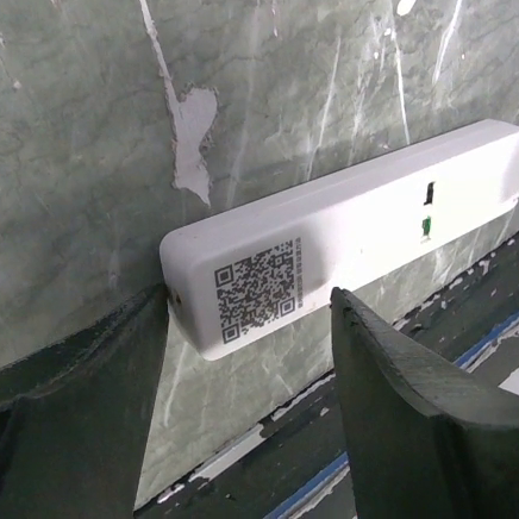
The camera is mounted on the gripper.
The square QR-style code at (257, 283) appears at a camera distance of 14.3 centimeters.
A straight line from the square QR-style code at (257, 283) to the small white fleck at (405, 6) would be 10.0 centimeters long.
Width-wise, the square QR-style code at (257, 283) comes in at 2.7 centimeters.
